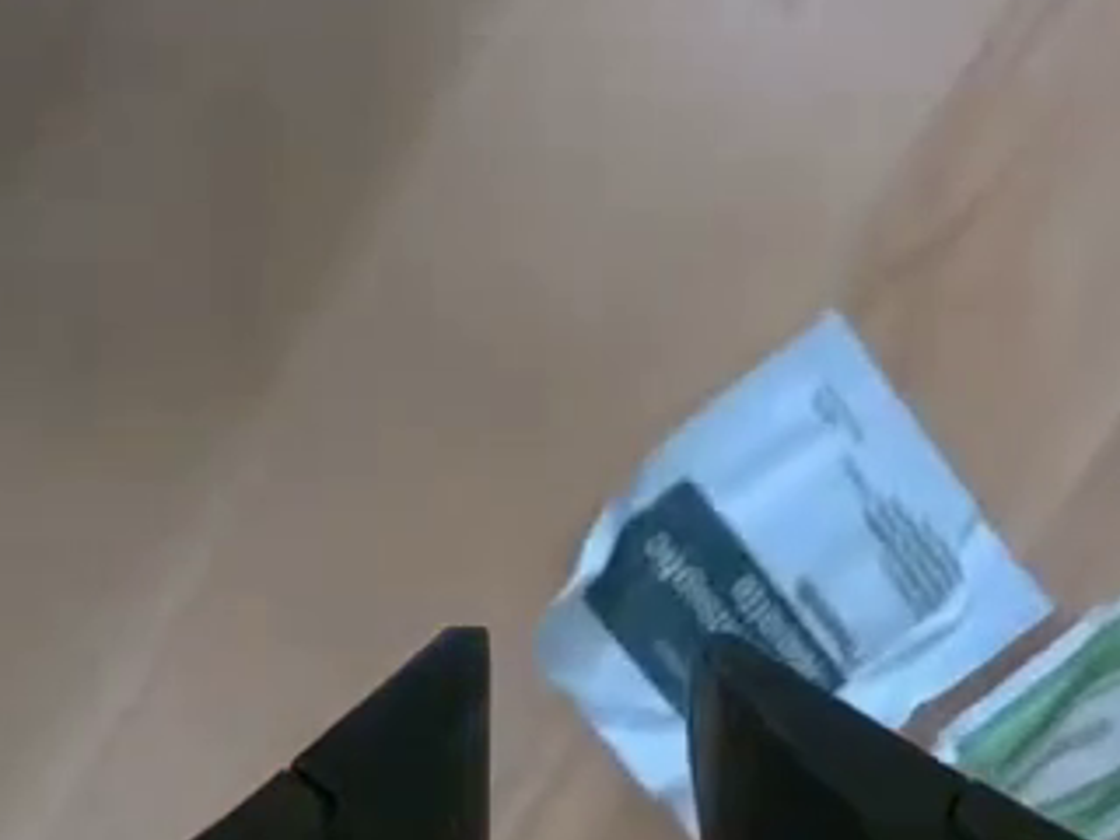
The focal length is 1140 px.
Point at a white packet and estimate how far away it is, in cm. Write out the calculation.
Position in the image: (796, 533)
Opposite edges: (592, 723), (942, 461)
Apparent size = sqrt((942 - 592)^2 + (723 - 461)^2) = 437 px
True size: about 5.7 cm
Depth = focal length * true size / apparent size = 1140 * 5.7 / 437 = 14.9 cm
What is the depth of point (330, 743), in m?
0.080
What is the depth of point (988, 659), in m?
0.153
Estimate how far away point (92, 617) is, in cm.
14.1
